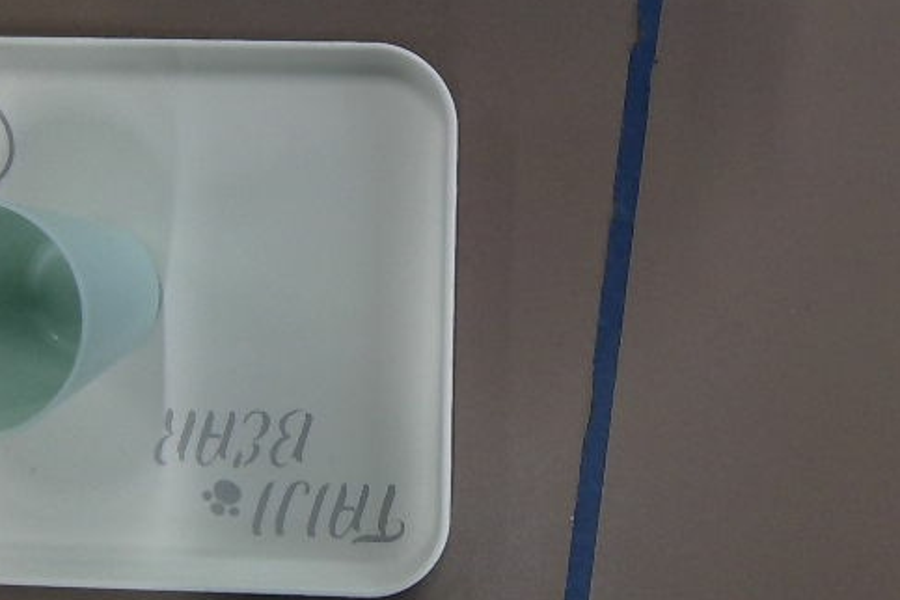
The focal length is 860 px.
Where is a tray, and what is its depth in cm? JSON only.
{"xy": [263, 450], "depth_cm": 35.7}
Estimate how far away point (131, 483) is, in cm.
35.9
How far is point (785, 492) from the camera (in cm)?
35.5
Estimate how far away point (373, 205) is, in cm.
34.9
